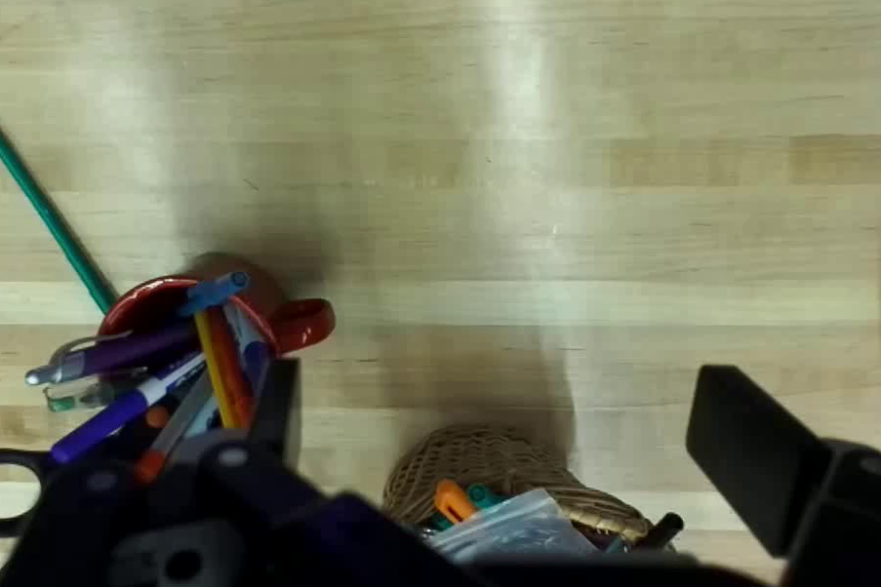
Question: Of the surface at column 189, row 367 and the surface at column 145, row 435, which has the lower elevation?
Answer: The surface at column 189, row 367.

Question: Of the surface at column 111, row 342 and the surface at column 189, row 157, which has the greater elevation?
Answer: The surface at column 111, row 342.

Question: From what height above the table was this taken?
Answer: Roughly 0.402 metres.

